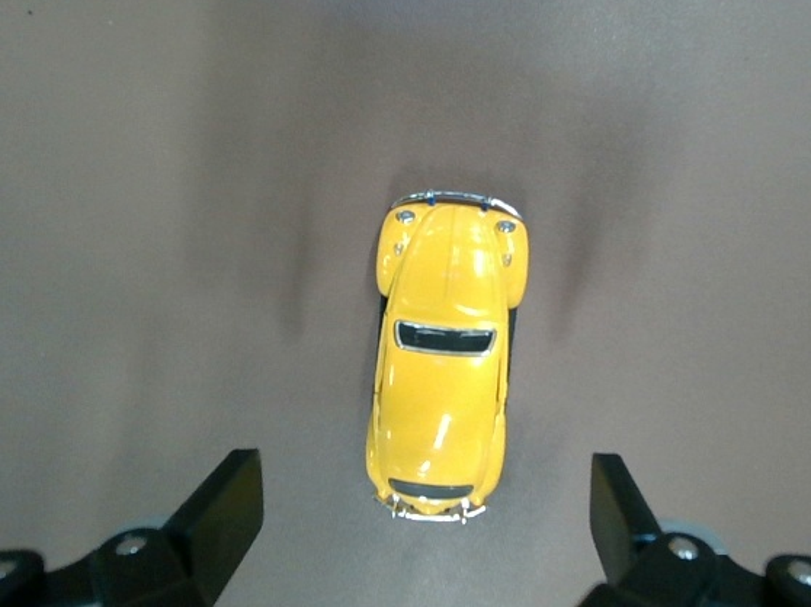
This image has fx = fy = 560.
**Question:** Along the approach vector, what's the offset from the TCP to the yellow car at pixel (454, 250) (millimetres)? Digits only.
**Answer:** 11

